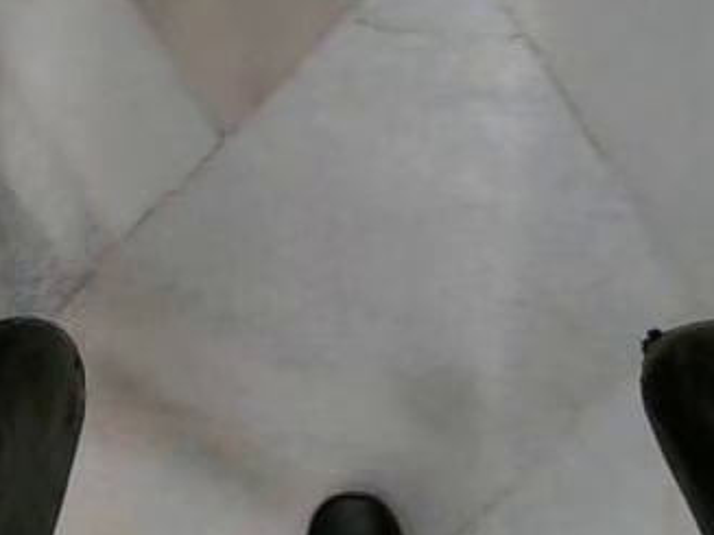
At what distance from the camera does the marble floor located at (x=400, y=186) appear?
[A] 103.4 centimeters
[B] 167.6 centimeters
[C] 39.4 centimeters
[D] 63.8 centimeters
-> D
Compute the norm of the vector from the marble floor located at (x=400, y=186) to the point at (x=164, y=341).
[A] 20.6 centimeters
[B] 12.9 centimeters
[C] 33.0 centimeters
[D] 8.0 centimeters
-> A
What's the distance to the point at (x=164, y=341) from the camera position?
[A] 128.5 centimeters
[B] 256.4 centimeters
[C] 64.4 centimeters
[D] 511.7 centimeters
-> C
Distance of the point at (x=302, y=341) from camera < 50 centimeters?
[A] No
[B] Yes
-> A
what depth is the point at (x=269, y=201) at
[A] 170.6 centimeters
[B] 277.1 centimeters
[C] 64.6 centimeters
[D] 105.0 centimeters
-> C
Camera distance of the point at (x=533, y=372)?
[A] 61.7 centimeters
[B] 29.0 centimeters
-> A
